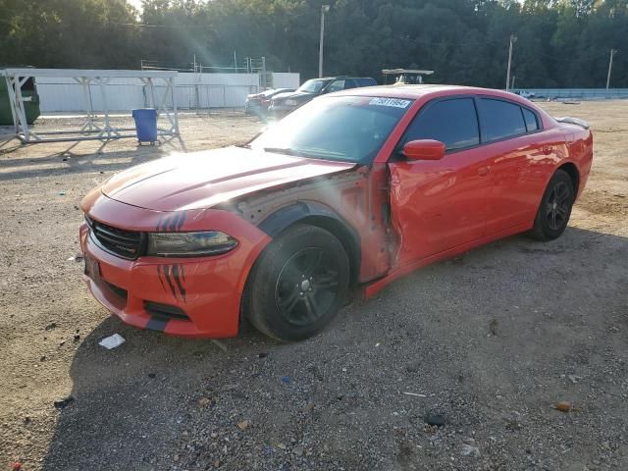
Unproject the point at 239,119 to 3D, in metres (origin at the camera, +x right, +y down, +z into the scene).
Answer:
(-3.49, -5.47, 23.89)

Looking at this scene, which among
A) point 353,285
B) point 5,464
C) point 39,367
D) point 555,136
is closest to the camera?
point 5,464

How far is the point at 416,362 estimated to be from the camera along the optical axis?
316 cm

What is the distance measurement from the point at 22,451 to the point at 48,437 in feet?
0.42

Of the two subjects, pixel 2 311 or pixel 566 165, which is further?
pixel 566 165

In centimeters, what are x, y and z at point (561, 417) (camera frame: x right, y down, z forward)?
(130, 96, 267)

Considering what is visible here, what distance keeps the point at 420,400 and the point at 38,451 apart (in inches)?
76.7

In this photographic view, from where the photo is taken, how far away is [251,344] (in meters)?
3.35

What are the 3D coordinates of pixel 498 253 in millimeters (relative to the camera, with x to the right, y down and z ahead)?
(1851, 182, 5082)

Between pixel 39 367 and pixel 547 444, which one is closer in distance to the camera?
pixel 547 444

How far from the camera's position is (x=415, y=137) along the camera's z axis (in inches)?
153

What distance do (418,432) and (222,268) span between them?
136 centimetres

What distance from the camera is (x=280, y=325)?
10.5 feet

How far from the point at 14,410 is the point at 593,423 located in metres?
3.06

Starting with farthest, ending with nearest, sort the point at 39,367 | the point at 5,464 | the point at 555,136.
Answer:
the point at 555,136 > the point at 39,367 > the point at 5,464

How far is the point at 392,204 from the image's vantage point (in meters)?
3.63

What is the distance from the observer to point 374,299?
157 inches

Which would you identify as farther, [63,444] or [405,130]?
[405,130]

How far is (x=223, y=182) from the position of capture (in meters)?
3.28

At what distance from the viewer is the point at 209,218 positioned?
2889mm

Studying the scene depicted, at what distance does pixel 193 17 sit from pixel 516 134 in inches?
2687

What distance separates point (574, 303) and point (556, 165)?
175 cm

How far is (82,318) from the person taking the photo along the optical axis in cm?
372
